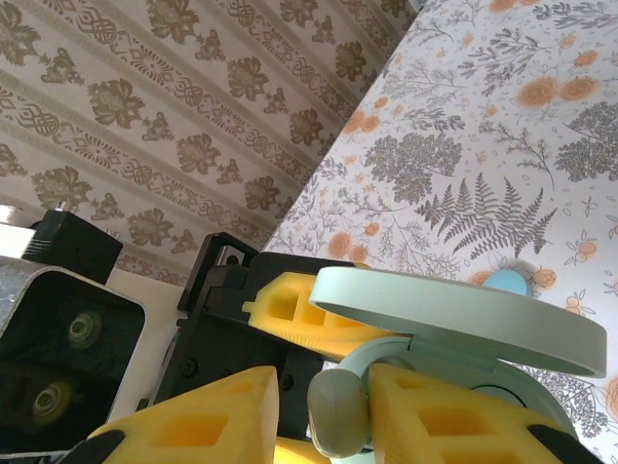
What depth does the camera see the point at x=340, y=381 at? 8.5 cm
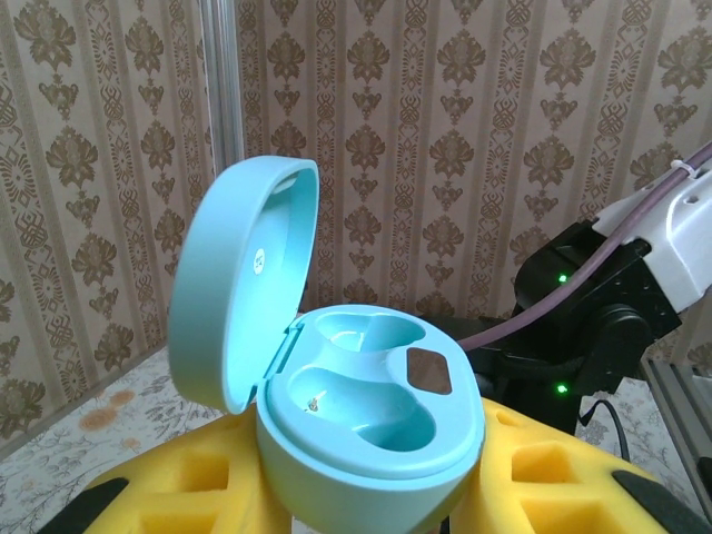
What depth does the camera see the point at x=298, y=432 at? 6.7 cm
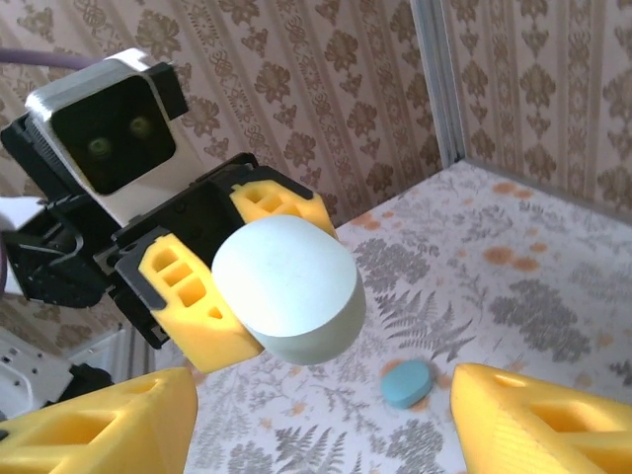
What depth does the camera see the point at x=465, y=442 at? 8.6 cm
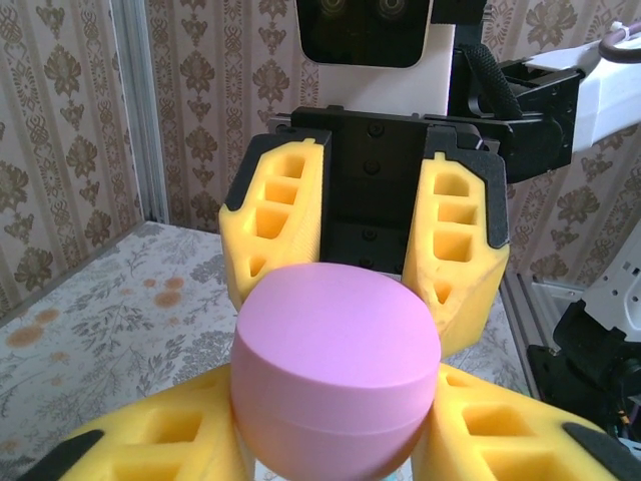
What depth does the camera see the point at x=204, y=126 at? 75.5 cm
